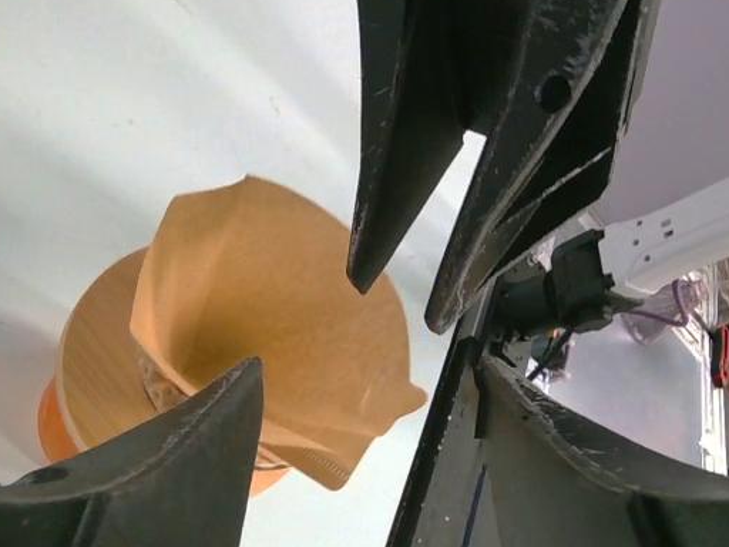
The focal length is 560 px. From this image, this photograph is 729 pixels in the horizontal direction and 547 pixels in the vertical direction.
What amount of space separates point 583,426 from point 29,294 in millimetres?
346

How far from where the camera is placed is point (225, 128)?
0.479m

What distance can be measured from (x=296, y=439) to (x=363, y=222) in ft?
0.264

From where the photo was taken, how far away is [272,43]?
550mm

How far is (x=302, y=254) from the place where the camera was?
22.6cm

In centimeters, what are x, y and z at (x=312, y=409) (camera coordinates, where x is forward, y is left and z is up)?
(22.3, 2.1, -5.5)

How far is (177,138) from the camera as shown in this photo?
446 mm

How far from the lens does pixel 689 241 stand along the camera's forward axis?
0.450 m

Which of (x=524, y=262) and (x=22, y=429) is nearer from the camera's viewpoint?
(x=22, y=429)

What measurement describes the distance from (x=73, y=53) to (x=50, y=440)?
0.278 meters

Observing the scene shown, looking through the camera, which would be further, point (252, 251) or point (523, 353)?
point (523, 353)

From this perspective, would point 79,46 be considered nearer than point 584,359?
Yes

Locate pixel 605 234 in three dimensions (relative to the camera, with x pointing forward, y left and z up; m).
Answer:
(0.519, -0.227, 0.037)

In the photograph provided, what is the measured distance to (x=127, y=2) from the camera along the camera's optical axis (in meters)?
0.462

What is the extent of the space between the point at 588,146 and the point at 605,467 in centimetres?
12.6

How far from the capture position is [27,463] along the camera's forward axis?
309 mm

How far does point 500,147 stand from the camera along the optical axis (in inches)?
6.03
